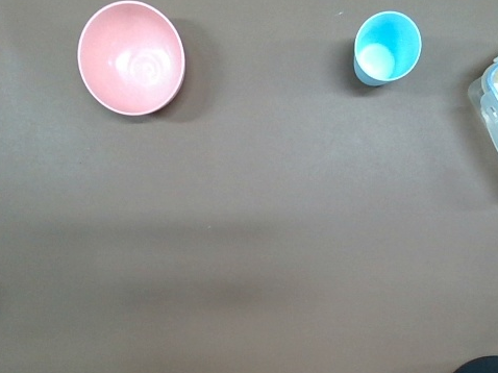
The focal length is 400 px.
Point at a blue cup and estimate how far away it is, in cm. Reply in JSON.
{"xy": [388, 41], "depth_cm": 51.9}
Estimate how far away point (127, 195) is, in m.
0.58
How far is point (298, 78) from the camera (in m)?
0.54
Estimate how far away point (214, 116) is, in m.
0.56
